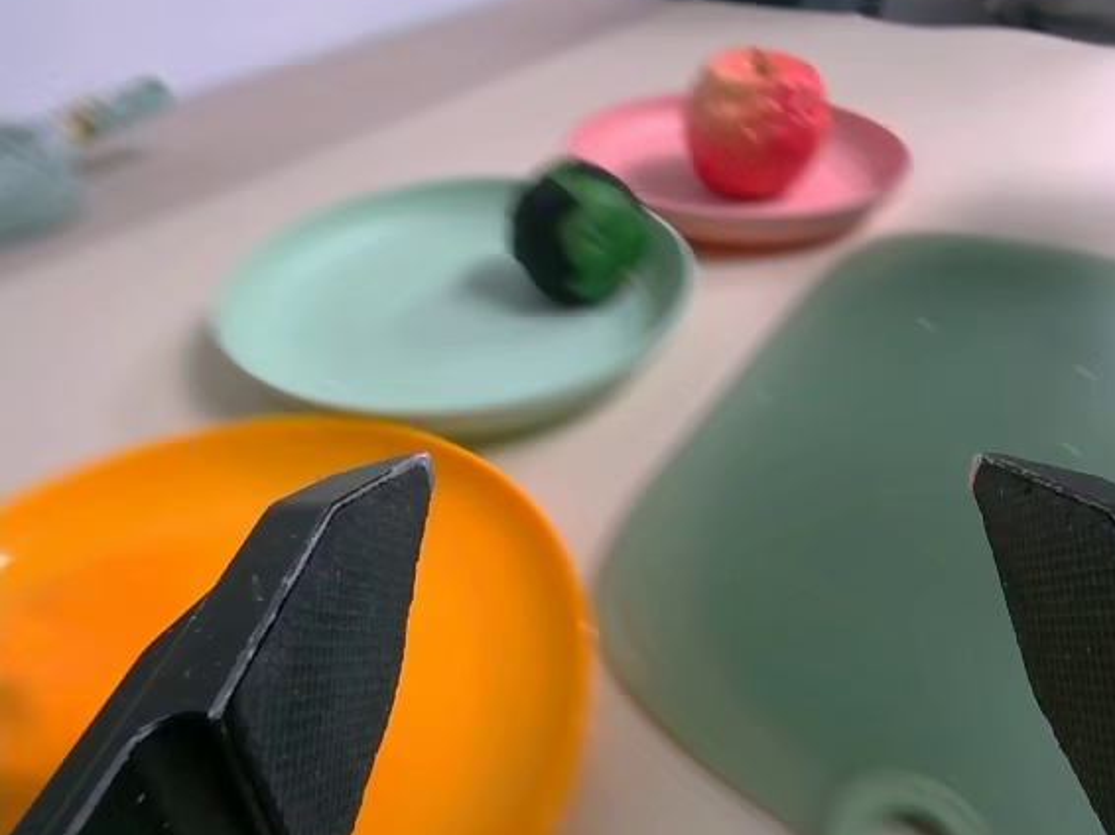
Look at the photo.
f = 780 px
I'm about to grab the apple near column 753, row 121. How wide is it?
Maybe 7.7 cm.
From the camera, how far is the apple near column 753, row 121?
Somewhere near 38.2 cm.
